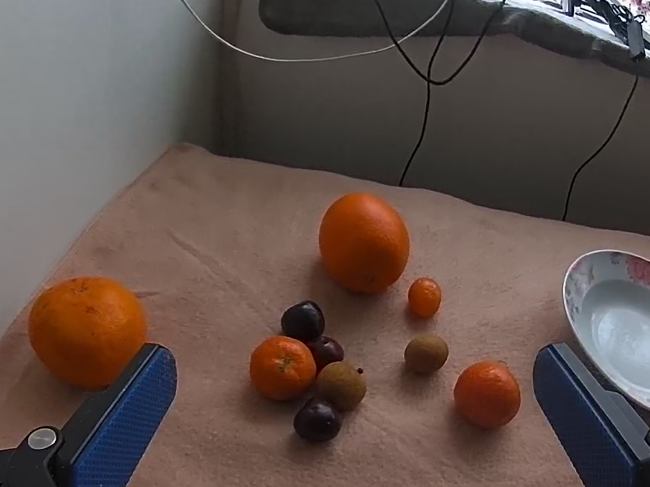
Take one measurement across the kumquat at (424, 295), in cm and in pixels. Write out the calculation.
True size ≈ 3.0 cm
Edges: (422, 319), (426, 277)
Apparent size = √((426 - 422)² + (319 - 277)²) = 42 px
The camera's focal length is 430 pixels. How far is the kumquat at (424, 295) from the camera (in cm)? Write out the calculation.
Distance from the camera = focal length · true size / apparent size = 430 · 3.0 / 42 = 30.7 cm
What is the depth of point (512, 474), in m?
0.200
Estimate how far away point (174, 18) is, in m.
0.367
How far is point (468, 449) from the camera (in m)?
0.214
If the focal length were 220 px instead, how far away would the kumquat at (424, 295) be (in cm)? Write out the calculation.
Distance from the camera = focal length · true size / apparent size = 220 · 3.0 / 42 = 15.7 cm
